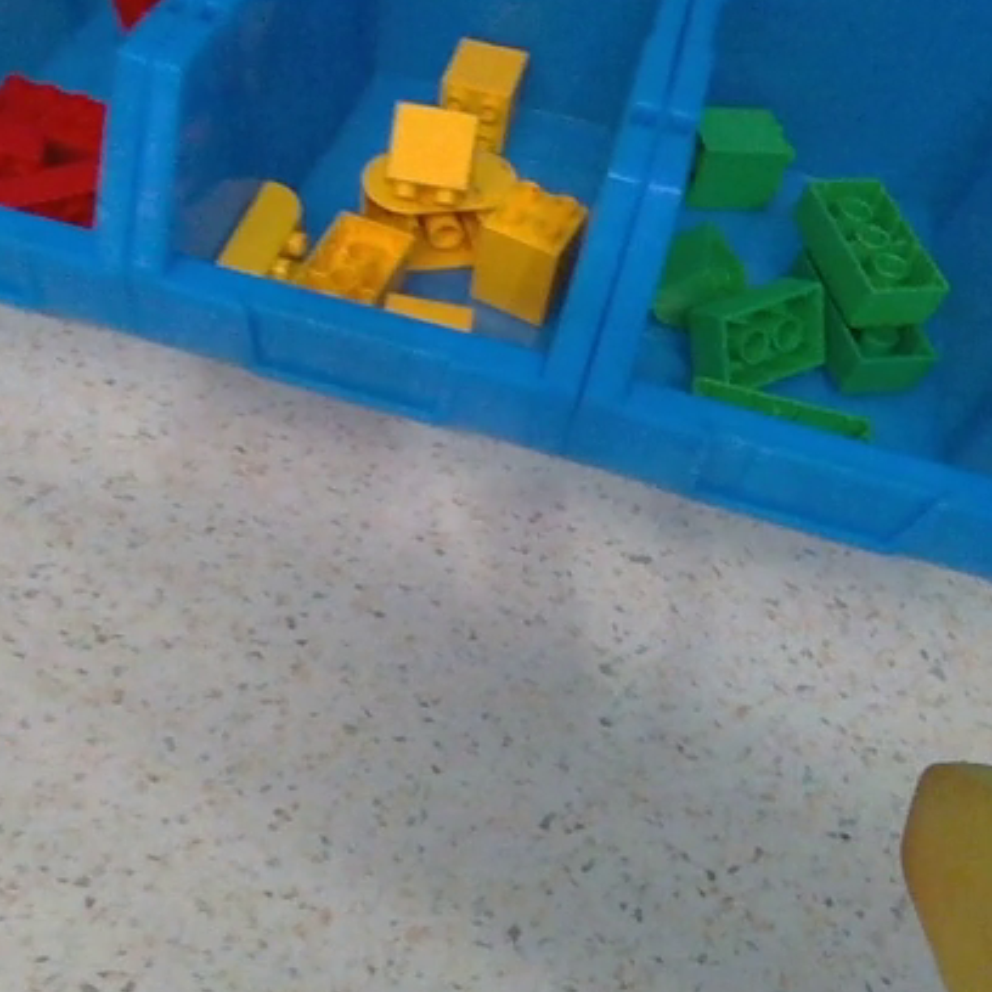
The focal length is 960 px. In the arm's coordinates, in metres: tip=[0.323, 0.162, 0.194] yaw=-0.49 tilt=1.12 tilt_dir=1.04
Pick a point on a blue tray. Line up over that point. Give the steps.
Blue tray: at (368, 346)
Where the gripper would land: below the image
Offset right in the image ≈ -0.007 m
Offset up in the image ≈ 0.189 m
Image right, in the arm's axes = (cos(yaw), sin(yaw)) = (cos(-0.49), sin(-0.49)) = (0.882, -0.471)
Image up, in the arm's axes = (-sin(yaw), cos(yaw)) = (0.471, 0.882)
Move = offset right × image right + offset up × image up = -0.007 × (0.882, -0.471) + 0.189 × (0.471, 0.882) = (0.083, 0.170) m
Goal = tip + move = (0.323, 0.162) + (0.083, 0.170) = (0.406, 0.332) m
Length of the move = √(0.083² + 0.170²) = 0.189 m
Lined up to begin with (within 0.02 m)? 0.189 ≥ 0.02, so no
